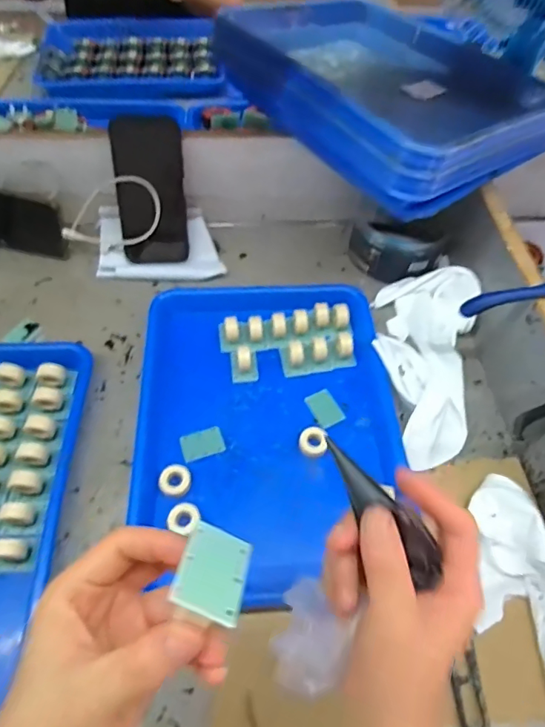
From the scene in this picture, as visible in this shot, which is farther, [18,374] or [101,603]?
[18,374]

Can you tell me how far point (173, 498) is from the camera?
0.43m

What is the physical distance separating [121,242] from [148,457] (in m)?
0.29

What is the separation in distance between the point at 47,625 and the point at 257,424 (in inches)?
11.67

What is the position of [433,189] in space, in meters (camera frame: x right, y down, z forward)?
(0.146, -0.159, 0.429)

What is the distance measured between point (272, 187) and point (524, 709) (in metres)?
0.59

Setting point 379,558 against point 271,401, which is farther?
point 271,401

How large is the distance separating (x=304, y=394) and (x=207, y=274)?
213 millimetres

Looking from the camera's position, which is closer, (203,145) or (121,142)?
(121,142)

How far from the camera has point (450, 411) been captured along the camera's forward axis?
489mm

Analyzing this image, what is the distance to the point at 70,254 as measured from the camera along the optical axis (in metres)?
0.60

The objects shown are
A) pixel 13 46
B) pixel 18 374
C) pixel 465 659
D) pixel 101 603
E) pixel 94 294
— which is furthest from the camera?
pixel 13 46

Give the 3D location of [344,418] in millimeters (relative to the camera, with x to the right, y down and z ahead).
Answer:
(75, 57, 494)

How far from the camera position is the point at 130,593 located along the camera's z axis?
23.2 centimetres

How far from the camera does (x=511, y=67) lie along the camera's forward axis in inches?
22.87

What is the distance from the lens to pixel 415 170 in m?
0.41

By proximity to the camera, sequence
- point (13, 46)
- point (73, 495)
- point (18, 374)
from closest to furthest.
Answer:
point (73, 495) < point (18, 374) < point (13, 46)

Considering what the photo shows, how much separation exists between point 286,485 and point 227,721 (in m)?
0.18

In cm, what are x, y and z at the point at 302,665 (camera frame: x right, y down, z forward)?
(1.5, 14.9, 23.9)

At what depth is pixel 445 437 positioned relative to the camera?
18.87 inches

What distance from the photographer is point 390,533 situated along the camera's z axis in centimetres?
22.7

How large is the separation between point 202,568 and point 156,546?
3.9 cm

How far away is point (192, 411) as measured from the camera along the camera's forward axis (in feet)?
1.59
